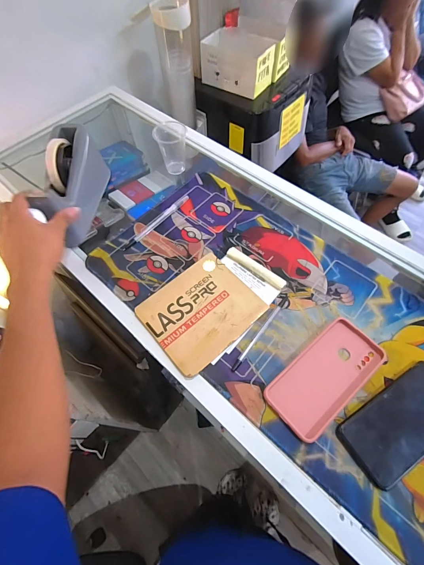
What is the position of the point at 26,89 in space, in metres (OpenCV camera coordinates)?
(-0.435, -0.452, 0.671)

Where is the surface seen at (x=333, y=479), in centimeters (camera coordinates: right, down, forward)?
(13.8, 22.4, 32.5)

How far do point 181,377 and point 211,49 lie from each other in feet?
2.584

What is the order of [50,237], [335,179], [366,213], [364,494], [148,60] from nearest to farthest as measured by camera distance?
[364,494] → [50,237] → [148,60] → [335,179] → [366,213]

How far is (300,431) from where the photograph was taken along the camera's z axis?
13.53 inches

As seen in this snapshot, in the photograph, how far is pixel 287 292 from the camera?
0.442m

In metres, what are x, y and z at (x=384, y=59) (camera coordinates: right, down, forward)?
(0.742, -0.963, 1.233)

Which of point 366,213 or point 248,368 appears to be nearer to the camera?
point 248,368

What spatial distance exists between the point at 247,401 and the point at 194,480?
1073 mm

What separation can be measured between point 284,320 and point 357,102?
4.978 feet

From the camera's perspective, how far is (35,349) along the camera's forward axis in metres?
0.336

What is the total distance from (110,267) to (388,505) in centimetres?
47.7

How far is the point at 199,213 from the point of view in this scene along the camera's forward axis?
52.4 centimetres

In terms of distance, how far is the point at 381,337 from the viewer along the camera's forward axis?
0.402m

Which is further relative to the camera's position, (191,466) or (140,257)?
(191,466)

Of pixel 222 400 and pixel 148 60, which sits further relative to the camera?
pixel 148 60

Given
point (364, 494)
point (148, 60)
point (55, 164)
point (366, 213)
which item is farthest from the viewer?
point (366, 213)

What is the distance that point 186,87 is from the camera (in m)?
0.733

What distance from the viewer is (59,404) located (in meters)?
0.338

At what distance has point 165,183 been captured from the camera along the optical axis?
0.847 m

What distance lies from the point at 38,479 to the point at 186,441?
3.639 ft

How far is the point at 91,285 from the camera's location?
0.458 meters

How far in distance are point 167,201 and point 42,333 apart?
31.3cm
